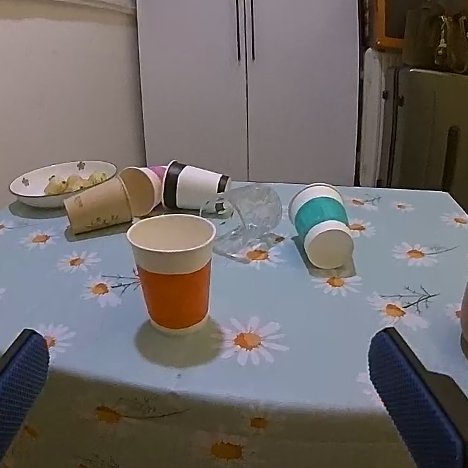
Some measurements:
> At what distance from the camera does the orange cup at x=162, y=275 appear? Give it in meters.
Somewhere near 0.315 m.
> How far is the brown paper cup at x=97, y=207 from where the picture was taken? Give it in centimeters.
Depth: 53.6 cm.
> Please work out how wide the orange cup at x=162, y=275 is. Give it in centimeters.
It's about 5.9 cm across.
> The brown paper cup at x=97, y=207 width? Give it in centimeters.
I'd say 5.7 cm.
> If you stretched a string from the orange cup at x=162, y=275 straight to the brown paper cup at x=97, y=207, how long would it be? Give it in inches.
They're about 10.1 in apart.
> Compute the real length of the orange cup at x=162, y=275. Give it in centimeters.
around 10.8 cm
